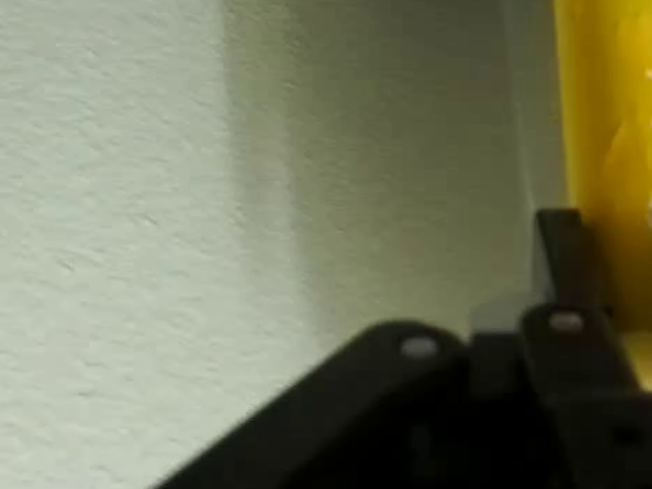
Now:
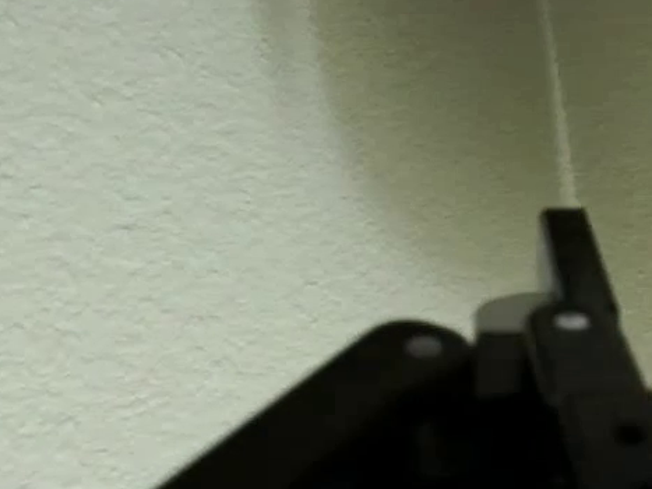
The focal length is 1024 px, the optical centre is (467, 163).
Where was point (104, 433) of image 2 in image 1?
out of view
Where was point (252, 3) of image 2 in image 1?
[227, 170]
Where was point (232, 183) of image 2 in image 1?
[193, 348]
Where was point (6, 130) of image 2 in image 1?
out of view
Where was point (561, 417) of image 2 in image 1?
on the gripper
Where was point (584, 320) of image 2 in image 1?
on the gripper
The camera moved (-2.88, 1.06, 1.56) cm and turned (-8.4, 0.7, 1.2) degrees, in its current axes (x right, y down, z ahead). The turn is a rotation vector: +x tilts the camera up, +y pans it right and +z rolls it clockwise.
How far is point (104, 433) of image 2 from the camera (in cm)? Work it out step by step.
In image 1: out of view, so can't triangulate
Depth: about 44.6 cm
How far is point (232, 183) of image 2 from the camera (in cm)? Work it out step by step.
In image 1: (193, 348)
Lens distortion: small
Corrected for the turn = (193, 348) rotated by (8.4, -0.7, -1.2) degrees = (186, 202)
Disparity in x = 186 - 232 = -46 px
Pixels from centre = 186 - 467 = -281 px
Depth = (focal length * move right - pixels from centre * move ahead) / disparity = (1024 * (-2.88) - (-281) * 1.56) / (-46) = (-2949.12 - (-438.36)) / (-46) = -2510.76 / (-46) = 54.6 cm
